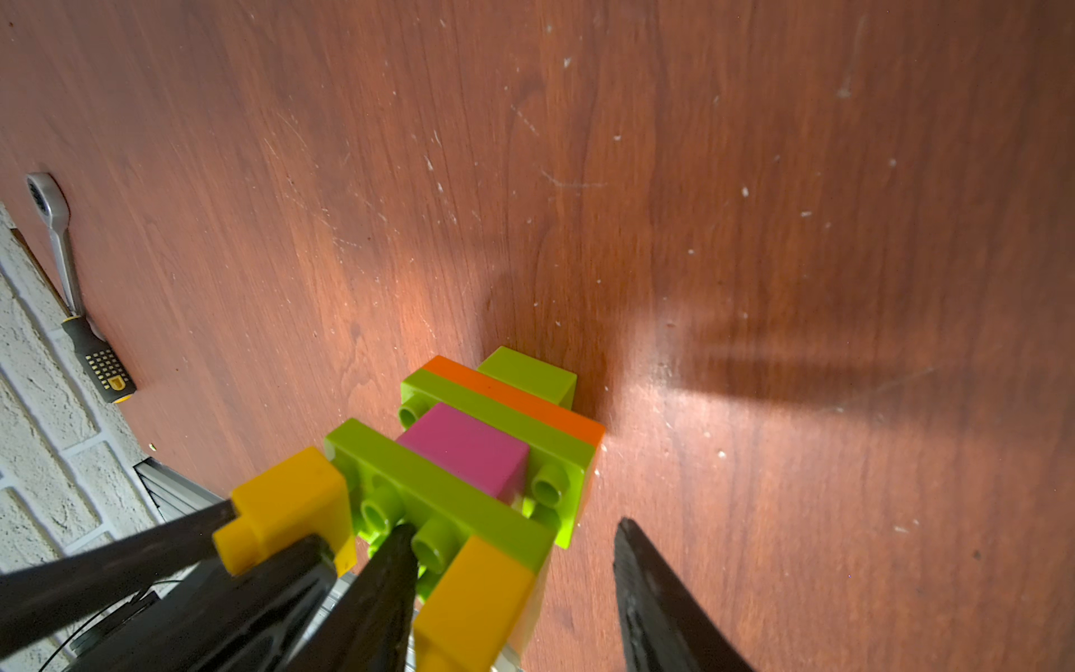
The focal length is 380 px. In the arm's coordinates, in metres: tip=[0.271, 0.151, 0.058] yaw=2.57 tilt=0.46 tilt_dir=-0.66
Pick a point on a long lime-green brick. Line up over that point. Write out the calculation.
Long lime-green brick: pixel (367, 456)
Going straight down, the gripper lands at: (541, 507)
Offset right in the picture: about -0.036 m
Offset up in the picture: about 0.021 m
Picture right, in the arm's axes = (cos(yaw), sin(yaw)) = (cos(2.57), sin(2.57)) = (-0.841, 0.541)
Picture up, in the arm's axes = (-sin(yaw), cos(yaw)) = (-0.541, -0.841)
Move = offset right * picture right + offset up * picture up = -0.036 * (-0.841, 0.541) + 0.021 * (-0.541, -0.841) = (0.019, -0.037) m
Target = tip + move = (0.271, 0.151) + (0.019, -0.037) = (0.290, 0.114) m
Distance to move = sqrt(0.019^2 + (-0.037)^2) = 0.042 m
Lined up before moving (within 0.02 m)? 0.042 >= 0.02, so no
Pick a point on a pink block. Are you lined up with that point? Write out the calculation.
Pink block: pixel (483, 456)
Going straight down, the gripper lands at: (541, 507)
Offset right in the picture: about -0.013 m
Offset up in the picture: about 0.018 m
Picture right, in the arm's axes = (cos(yaw), sin(yaw)) = (cos(2.57), sin(2.57)) = (-0.841, 0.541)
Picture up, in the arm's axes = (-sin(yaw), cos(yaw)) = (-0.541, -0.841)
Move = offset right * picture right + offset up * picture up = -0.013 * (-0.841, 0.541) + 0.018 * (-0.541, -0.841) = (0.001, -0.022) m
Target = tip + move = (0.271, 0.151) + (0.001, -0.022) = (0.272, 0.129) m
Distance to move = sqrt(0.001^2 + (-0.022)^2) = 0.022 m
Lined up (within 0.02 m)? 0.022 >= 0.02, so no
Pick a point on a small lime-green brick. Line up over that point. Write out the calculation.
Small lime-green brick: pixel (517, 369)
Going straight down, the gripper lands at: (541, 507)
Offset right in the picture: about -0.024 m
Offset up in the picture: about 0.019 m
Picture right, in the arm's axes = (cos(yaw), sin(yaw)) = (cos(2.57), sin(2.57)) = (-0.841, 0.541)
Picture up, in the arm's axes = (-sin(yaw), cos(yaw)) = (-0.541, -0.841)
Move = offset right * picture right + offset up * picture up = -0.024 * (-0.841, 0.541) + 0.019 * (-0.541, -0.841) = (0.010, -0.029) m
Target = tip + move = (0.271, 0.151) + (0.010, -0.029) = (0.281, 0.122) m
Distance to move = sqrt(0.010^2 + (-0.029)^2) = 0.031 m
Lined up before moving (within 0.02 m)? 0.031 >= 0.02, so no
